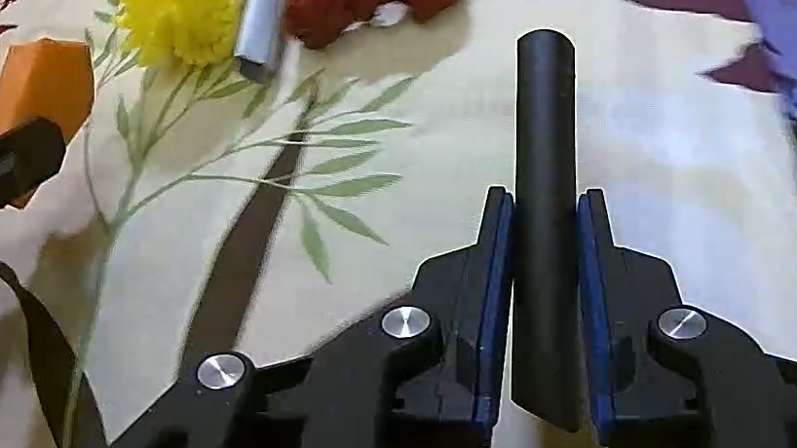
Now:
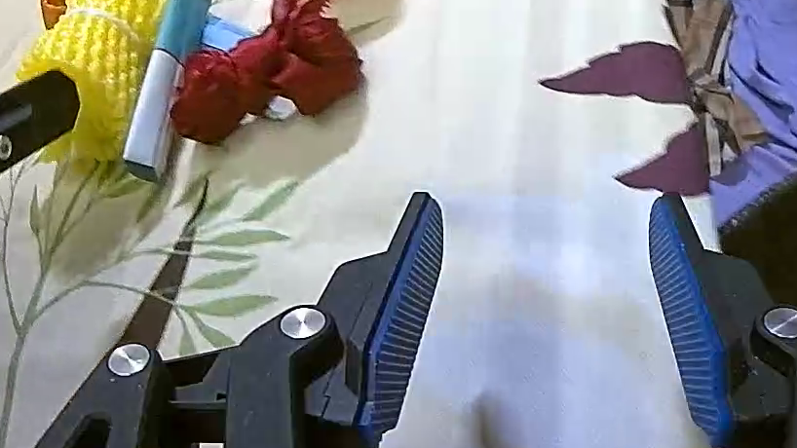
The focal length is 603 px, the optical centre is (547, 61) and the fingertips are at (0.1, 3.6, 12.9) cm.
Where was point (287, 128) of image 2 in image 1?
[394, 34]
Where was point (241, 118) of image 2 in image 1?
[347, 25]
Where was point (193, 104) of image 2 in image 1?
[308, 8]
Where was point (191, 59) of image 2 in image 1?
out of view
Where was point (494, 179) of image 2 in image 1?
[595, 76]
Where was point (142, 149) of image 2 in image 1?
[256, 48]
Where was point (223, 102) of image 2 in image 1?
[341, 5]
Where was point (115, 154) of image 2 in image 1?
[217, 57]
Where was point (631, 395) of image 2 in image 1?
[739, 259]
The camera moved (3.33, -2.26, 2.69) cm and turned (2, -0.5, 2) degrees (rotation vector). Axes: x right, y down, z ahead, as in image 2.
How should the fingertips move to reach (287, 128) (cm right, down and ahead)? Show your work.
In image 1: (394, 34)
Lens distortion: too large to triangulate
Estimated depth ≈ 18.5 cm
Right of the camera ≈ -8.6 cm
Down from the camera ≈ 2.2 cm
Offset = (right, down, depth) − fingertips = (-8.6, 2.2, 18.5) − (0.1, 3.6, 12.9) = (-8.7, -1.4, 5.6) cm
Between the fingers? no
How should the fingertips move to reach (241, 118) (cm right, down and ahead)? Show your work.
In image 1: (347, 25)
Lens distortion: too large to triangulate
Estimated depth ≈ 17.9 cm
Right of the camera ≈ -10.1 cm
Down from the camera ≈ 1.9 cm
Offset = (right, down, depth) − fingertips = (-10.1, 1.9, 17.9) − (0.1, 3.6, 12.9) = (-10.2, -1.7, 5.0) cm
Between the fingers? no
